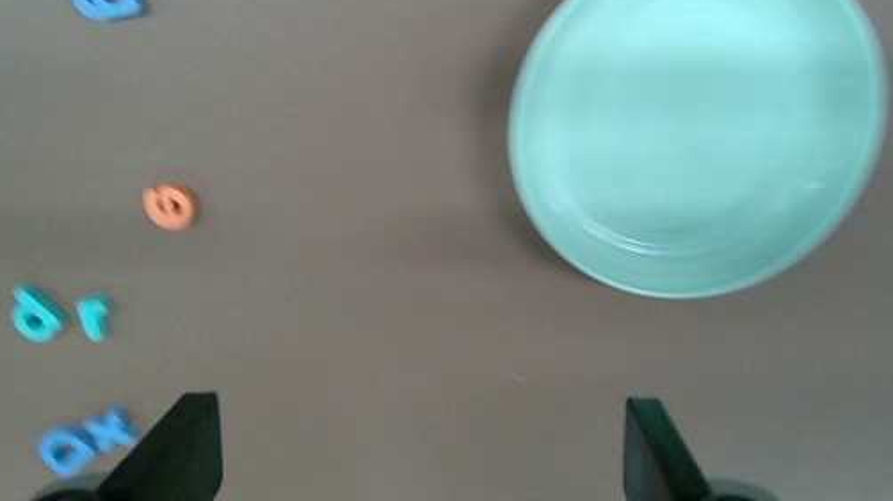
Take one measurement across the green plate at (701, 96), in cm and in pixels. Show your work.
Real size ≈ 19.9 cm
Edges: (511, 116), (884, 116)
Size in the image = 884 - 511 = 373 px
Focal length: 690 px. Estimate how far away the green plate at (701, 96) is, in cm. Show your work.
Depth = focal length · real size / size in the image = 690 · 19.9 / 373 = 36.8 cm
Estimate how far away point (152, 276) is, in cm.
41.3
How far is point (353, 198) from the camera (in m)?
0.40
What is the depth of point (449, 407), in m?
0.45
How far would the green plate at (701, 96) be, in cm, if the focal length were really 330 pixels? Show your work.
Depth = focal length · real size / size in the image = 330 · 19.9 / 373 = 17.6 cm
